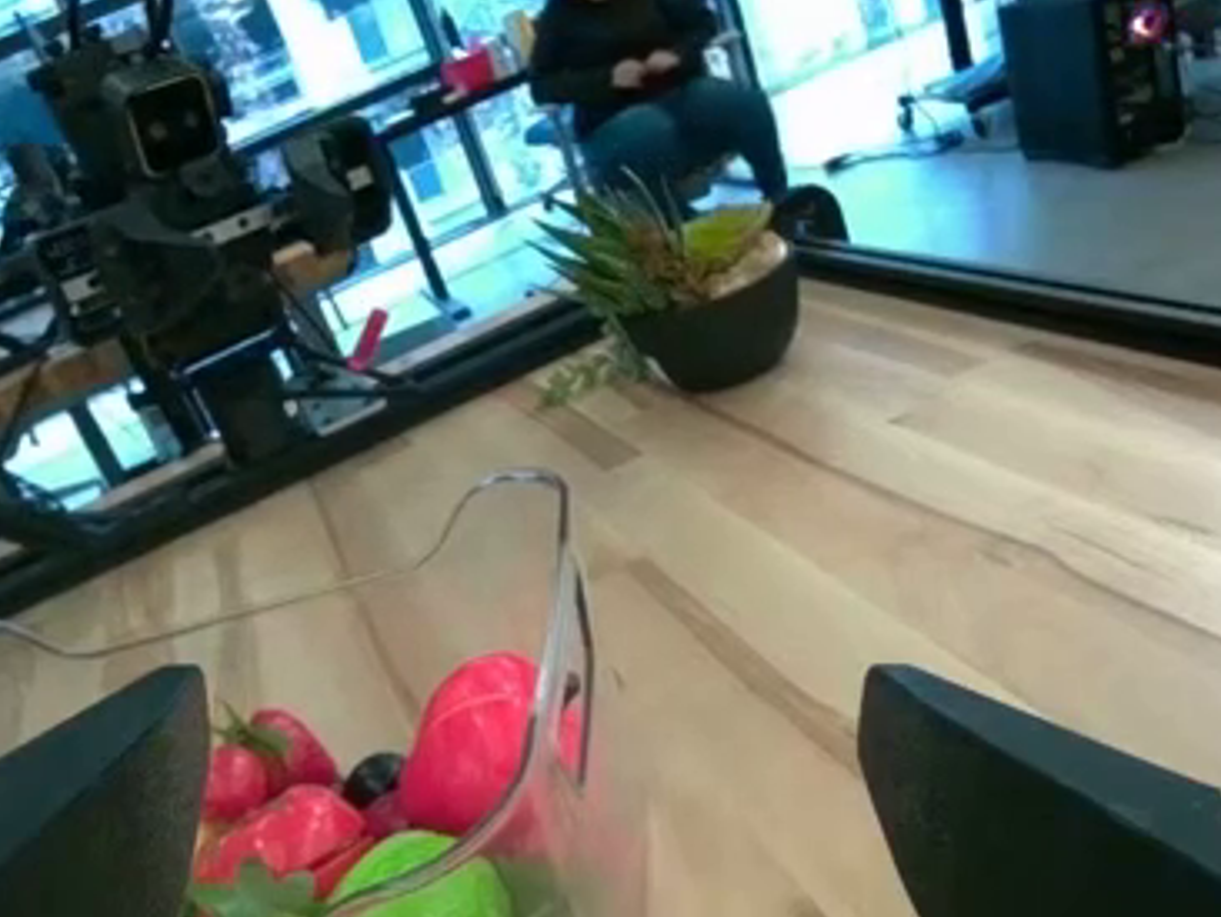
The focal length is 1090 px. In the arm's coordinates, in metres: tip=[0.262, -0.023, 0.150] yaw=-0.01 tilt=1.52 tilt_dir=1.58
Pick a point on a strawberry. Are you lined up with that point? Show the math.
Strawberry: at (301, 828)
Where the gripper would land, going straight down: below the image
Gap right in the image ~ -0.102 m
Gap up in the image ~ 0.153 m
Image right, in the arm's axes = (cos(yaw), sin(yaw)) = (cos(-0.01), sin(-0.01)) = (1.000, -0.010)
Image up, in the arm's axes = (-sin(yaw), cos(yaw)) = (0.010, 1.000)
Move = gap right * image right + gap up * image up = -0.102 * (1.000, -0.010) + 0.153 * (0.010, 1.000) = (-0.100, 0.154) m
Goal = tip + move = (0.262, -0.023) + (-0.100, 0.154) = (0.162, 0.131) m
Length of the move = sqrt((-0.100)**2 + 0.154**2) = 0.184 m
Lined up (within 0.02 m)? 0.184 >= 0.02, so no
